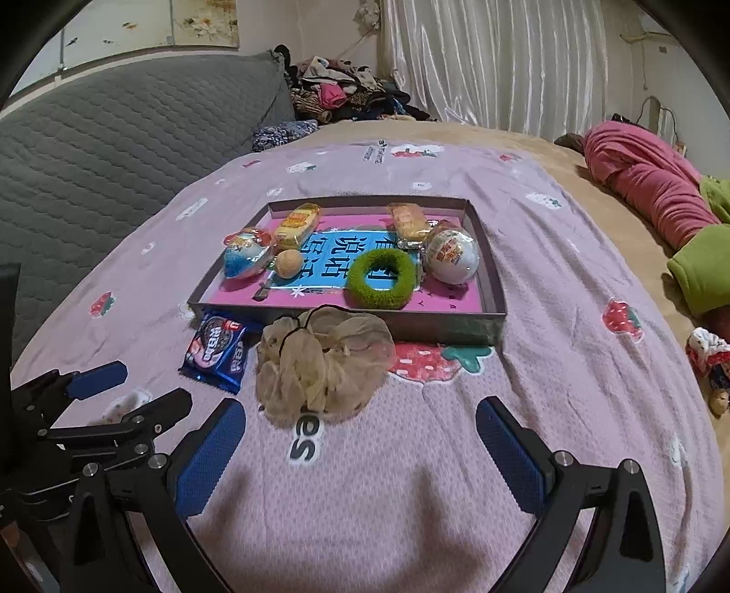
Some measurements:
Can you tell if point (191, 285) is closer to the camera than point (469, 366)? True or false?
false

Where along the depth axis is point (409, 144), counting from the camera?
69.0 centimetres

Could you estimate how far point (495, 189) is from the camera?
42.3 centimetres

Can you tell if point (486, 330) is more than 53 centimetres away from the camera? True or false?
false

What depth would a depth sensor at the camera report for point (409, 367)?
21.4 centimetres

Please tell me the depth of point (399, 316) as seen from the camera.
21.6 centimetres

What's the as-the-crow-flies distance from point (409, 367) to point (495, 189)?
39.6 centimetres

